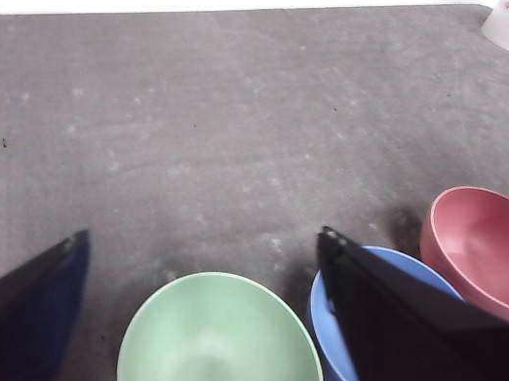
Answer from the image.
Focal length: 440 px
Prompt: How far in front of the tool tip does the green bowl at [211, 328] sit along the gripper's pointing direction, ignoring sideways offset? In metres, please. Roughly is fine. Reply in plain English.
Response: Only counting the approach direction, the green bowl at [211, 328] is forward of the fingertip plane by 0.20 m.

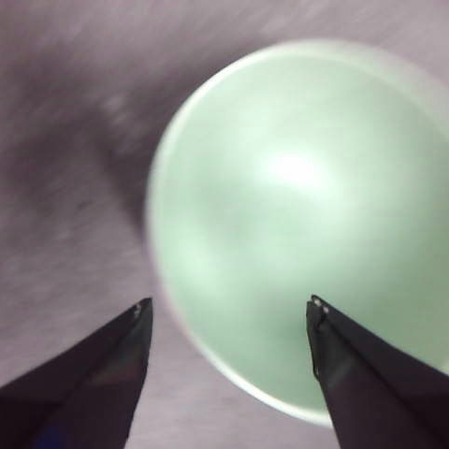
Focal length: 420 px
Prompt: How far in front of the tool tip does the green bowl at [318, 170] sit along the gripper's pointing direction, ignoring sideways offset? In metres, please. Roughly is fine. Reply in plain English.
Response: Only counting the approach direction, the green bowl at [318, 170] is forward of the fingertip plane by 0.13 m.

